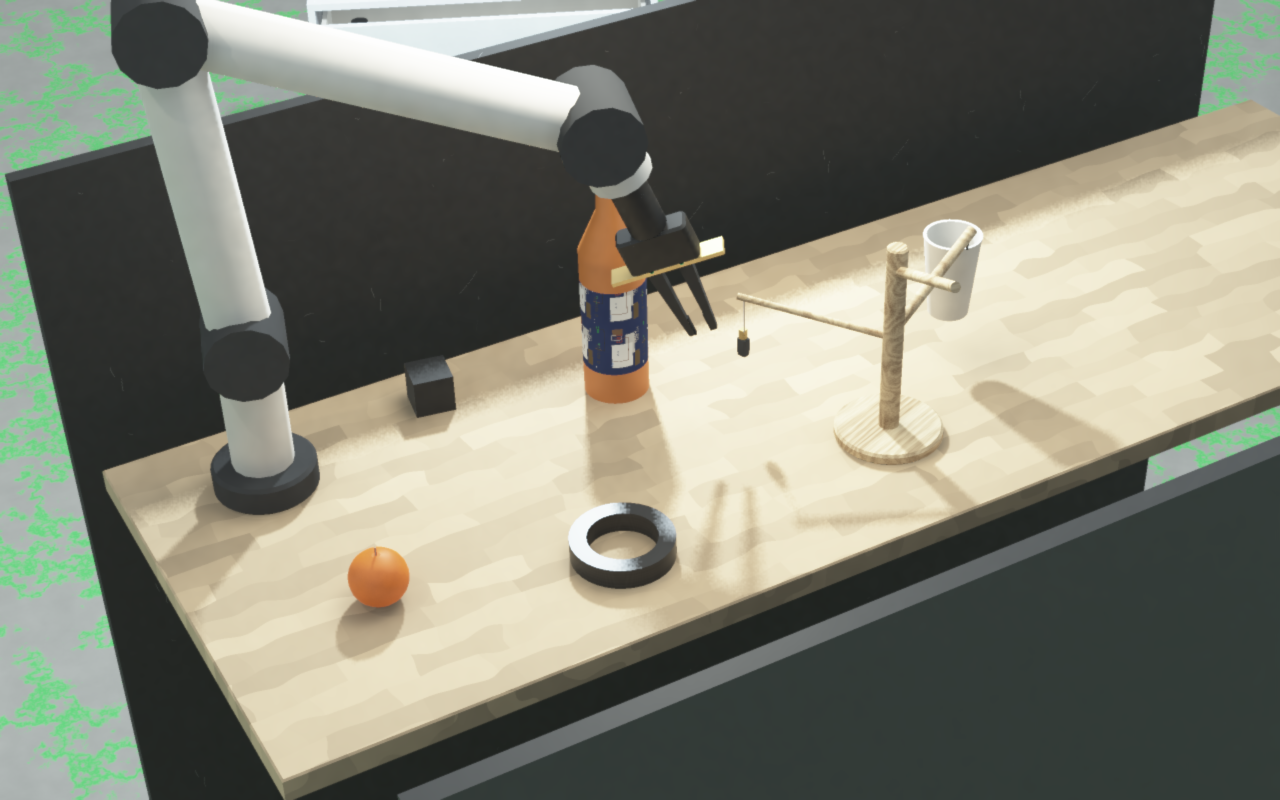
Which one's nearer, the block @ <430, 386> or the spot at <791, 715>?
the spot at <791, 715>
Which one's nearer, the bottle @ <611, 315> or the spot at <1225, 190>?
the bottle @ <611, 315>
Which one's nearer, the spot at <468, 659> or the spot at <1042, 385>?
the spot at <468, 659>
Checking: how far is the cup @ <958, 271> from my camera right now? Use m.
2.36 metres
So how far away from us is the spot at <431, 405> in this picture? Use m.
2.40 metres
